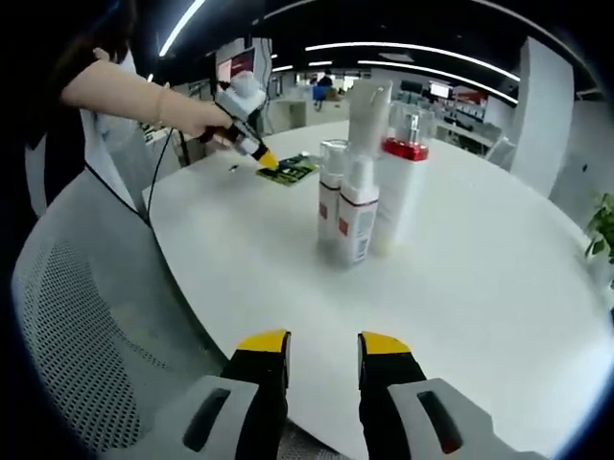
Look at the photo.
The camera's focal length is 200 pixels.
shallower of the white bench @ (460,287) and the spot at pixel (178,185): white bench @ (460,287)
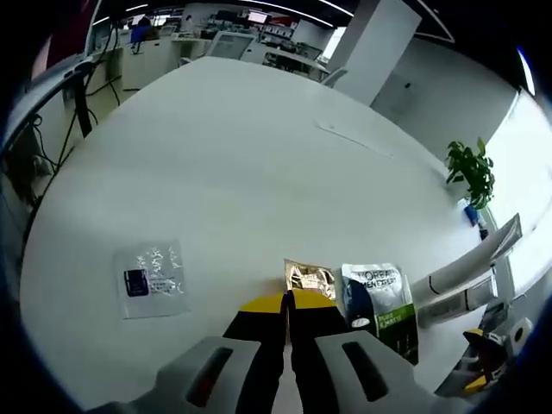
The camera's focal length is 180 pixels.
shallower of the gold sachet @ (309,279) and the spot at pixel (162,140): gold sachet @ (309,279)
